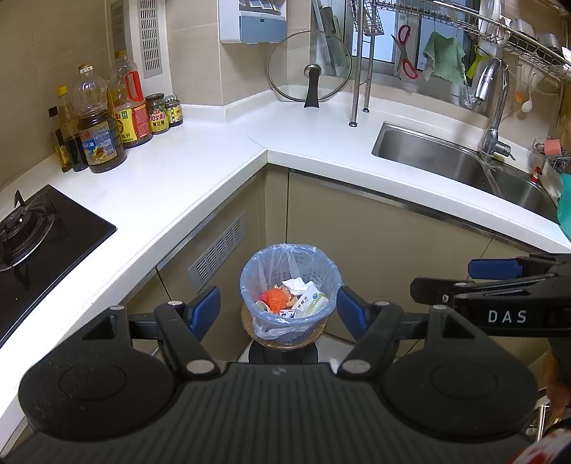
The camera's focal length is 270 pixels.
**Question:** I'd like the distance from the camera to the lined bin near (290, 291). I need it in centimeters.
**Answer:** 70.6

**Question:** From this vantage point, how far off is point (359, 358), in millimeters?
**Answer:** 63

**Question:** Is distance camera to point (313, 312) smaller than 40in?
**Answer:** yes

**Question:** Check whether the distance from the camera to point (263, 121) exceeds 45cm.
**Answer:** yes

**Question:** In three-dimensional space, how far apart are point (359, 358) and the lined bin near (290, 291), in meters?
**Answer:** 0.658

